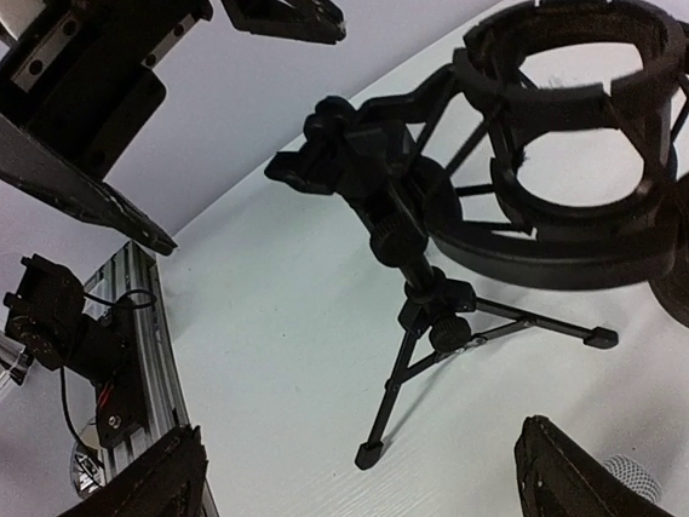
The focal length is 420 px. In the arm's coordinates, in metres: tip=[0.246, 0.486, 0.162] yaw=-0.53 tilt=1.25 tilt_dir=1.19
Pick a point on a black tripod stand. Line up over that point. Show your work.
Black tripod stand: at (352, 159)
Spot straight below the gripper: (477, 502)
Error right in the image ≈ 0.007 m (as if seen from straight overhead; perspective puts the point's pixel left of the landing spot)
Error up in the image ≈ 0.089 m
Image right, in the arm's axes = (cos(yaw), sin(yaw)) = (cos(-0.53), sin(-0.53)) = (0.863, -0.506)
Image up, in the arm's axes = (-sin(yaw), cos(yaw)) = (0.506, 0.863)
Move = error right · image right + error up · image up = 0.007 · (0.863, -0.506) + 0.089 · (0.506, 0.863) = (0.051, 0.073) m
Goal = tip + move = (0.246, 0.486) + (0.051, 0.073) = (0.297, 0.559) m
Distance to move = √(0.051² + 0.073²) = 0.089 m
Lined up before moving (within 0.02 m)? 0.089 ≥ 0.02, so no
